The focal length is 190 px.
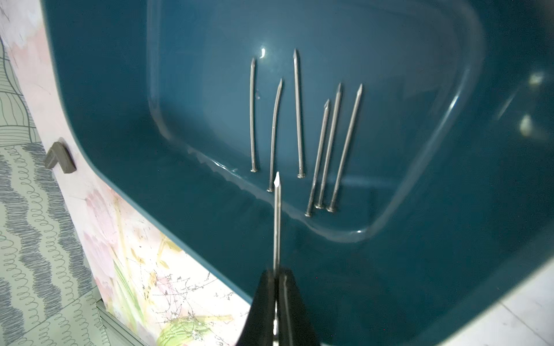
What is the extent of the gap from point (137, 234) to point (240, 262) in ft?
0.864

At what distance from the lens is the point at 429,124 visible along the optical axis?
3.83 inches

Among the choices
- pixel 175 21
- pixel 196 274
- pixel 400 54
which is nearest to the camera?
pixel 400 54

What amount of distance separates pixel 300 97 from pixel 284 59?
2.4 centimetres

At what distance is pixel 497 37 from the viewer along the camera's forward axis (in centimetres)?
7.6

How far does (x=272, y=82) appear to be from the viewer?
132mm

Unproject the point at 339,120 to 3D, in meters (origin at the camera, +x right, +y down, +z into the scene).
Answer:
(0.040, -0.028, 0.119)

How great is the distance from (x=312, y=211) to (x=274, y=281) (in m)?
0.065

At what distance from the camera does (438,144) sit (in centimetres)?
9.3

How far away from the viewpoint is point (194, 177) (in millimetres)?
157

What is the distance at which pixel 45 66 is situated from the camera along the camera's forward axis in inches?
11.22

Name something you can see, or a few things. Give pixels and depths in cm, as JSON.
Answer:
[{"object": "teal-blue plastic storage box", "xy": [119, 89], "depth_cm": 16.2}]

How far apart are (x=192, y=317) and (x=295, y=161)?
0.283 metres

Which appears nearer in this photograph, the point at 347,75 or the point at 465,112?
the point at 465,112

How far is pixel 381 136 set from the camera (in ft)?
0.362

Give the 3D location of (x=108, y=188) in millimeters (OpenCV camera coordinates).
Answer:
(-253, 28, 295)

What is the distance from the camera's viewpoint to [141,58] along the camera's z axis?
0.545ft

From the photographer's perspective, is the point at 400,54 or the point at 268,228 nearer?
the point at 400,54
